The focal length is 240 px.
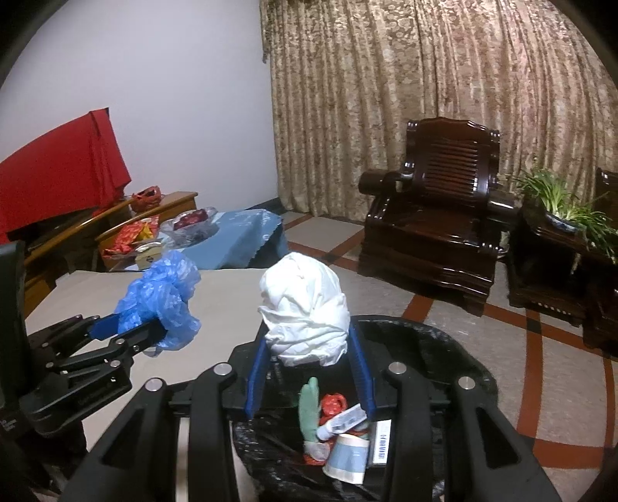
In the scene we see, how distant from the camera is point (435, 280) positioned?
43.80 inches

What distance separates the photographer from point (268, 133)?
7.809 ft

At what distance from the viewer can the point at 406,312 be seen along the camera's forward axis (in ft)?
3.675

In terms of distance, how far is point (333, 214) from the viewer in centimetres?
242.1

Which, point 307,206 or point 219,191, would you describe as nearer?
point 219,191

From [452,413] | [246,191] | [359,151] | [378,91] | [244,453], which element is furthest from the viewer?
[246,191]

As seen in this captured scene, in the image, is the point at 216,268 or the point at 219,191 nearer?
the point at 216,268

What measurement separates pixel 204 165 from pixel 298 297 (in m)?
2.271

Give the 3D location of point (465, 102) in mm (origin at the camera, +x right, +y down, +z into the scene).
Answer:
(1137, -1175, 1142)

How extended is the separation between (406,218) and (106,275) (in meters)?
1.550

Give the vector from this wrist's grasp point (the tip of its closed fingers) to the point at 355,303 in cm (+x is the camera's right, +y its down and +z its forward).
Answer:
(24.3, 17.8, 110.5)

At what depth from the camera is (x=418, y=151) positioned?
56.74 inches

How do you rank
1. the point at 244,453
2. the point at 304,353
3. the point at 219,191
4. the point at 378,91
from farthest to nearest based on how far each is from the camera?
the point at 219,191 → the point at 378,91 → the point at 244,453 → the point at 304,353

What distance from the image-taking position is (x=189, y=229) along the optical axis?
2.657 feet

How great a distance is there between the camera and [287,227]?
2290 mm

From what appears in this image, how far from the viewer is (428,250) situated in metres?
1.102

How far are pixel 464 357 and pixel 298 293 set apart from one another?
0.319m

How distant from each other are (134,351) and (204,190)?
2.211m

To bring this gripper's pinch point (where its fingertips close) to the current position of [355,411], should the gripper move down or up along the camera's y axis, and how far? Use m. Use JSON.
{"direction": "down", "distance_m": 0.204}

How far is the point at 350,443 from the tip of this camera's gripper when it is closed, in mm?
278

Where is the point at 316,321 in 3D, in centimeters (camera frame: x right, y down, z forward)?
(0.3, 2.5, 9.9)

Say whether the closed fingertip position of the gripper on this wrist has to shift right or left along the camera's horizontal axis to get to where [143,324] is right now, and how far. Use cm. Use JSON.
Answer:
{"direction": "left", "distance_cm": 12.4}

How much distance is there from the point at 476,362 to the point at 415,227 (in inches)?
40.24

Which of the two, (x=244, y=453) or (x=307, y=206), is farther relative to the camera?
(x=307, y=206)

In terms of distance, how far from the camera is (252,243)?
0.972 metres

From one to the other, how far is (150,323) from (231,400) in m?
0.122

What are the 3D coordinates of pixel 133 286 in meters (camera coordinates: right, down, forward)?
(-0.154, 0.020, 0.166)
